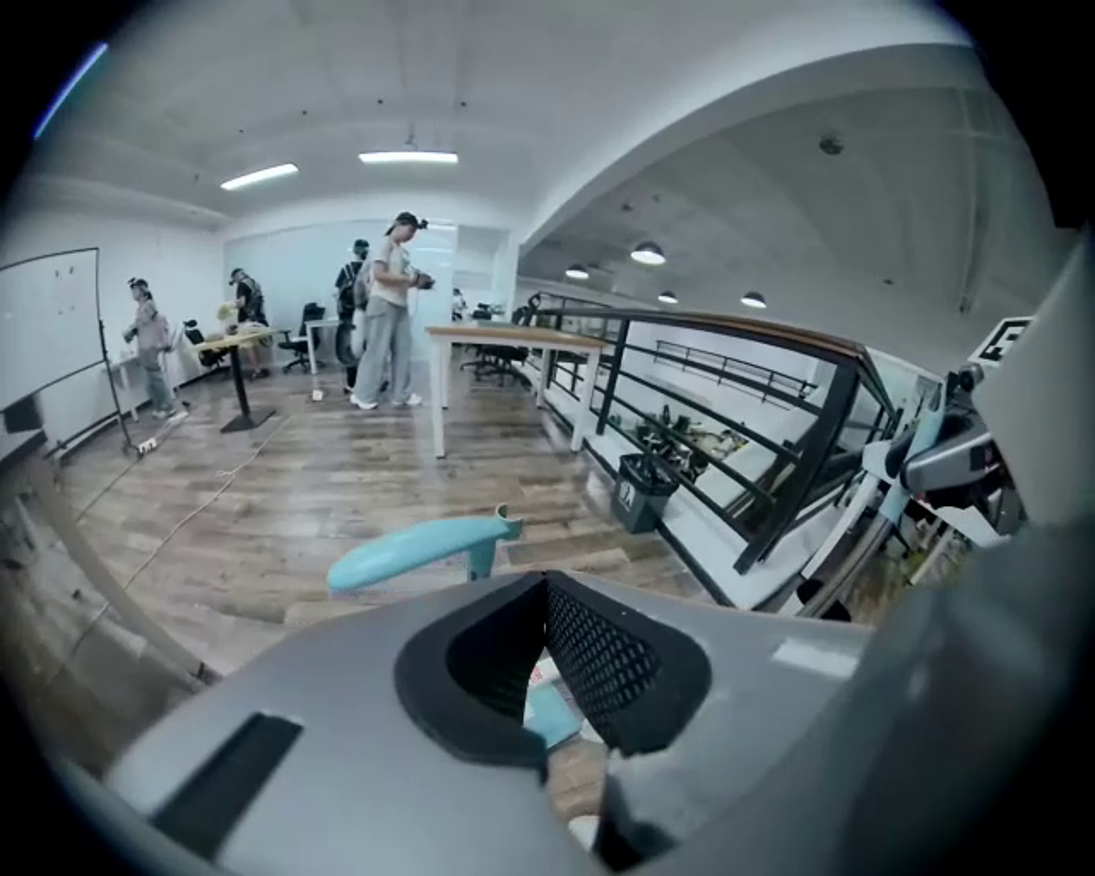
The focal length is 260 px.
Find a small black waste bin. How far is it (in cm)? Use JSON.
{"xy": [644, 491], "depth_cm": 104.6}
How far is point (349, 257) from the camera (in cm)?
303.6
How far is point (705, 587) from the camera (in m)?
0.872
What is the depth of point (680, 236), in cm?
410.2
